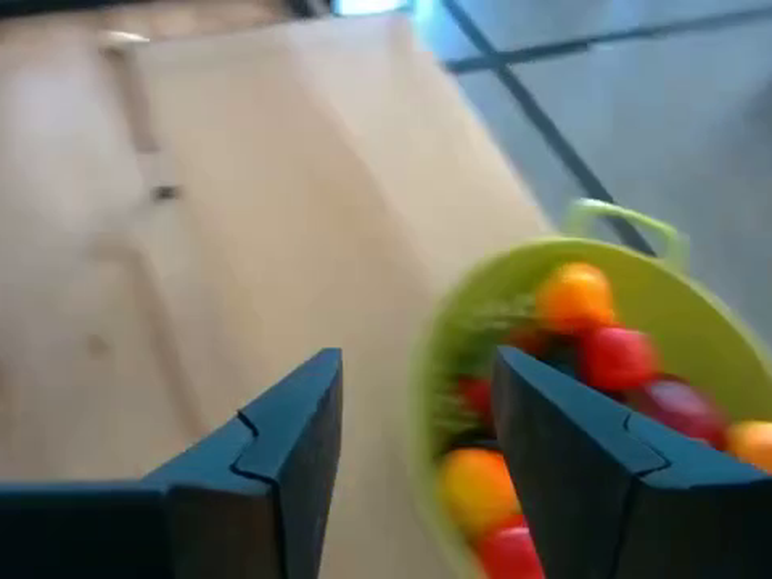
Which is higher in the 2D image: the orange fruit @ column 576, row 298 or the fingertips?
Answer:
The orange fruit @ column 576, row 298 is higher in the 2D image.
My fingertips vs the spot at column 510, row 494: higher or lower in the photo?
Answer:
In the photo, the fingertips appear higher than the spot at column 510, row 494.
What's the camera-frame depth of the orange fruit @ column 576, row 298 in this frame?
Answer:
It's about 20.9 cm away.
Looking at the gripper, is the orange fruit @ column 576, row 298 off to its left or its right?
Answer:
Pretty sure it's right.
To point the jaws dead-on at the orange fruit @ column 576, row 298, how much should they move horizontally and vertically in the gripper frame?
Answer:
The gripper should go 6.8 cm to the right and 2.2 cm down.
